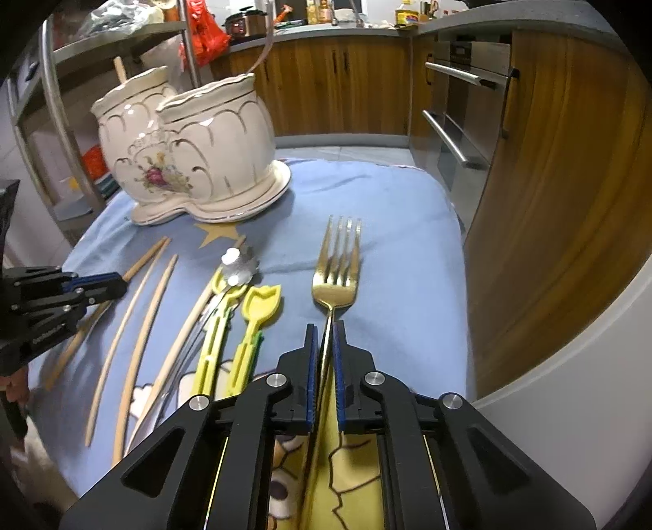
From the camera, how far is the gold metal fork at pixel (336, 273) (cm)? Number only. 14.9
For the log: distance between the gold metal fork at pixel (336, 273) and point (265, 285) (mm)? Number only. 44
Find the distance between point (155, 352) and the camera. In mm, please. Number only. 128
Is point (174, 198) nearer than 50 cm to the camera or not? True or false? true
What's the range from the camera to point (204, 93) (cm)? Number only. 11.4
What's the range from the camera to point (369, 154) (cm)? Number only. 137.0
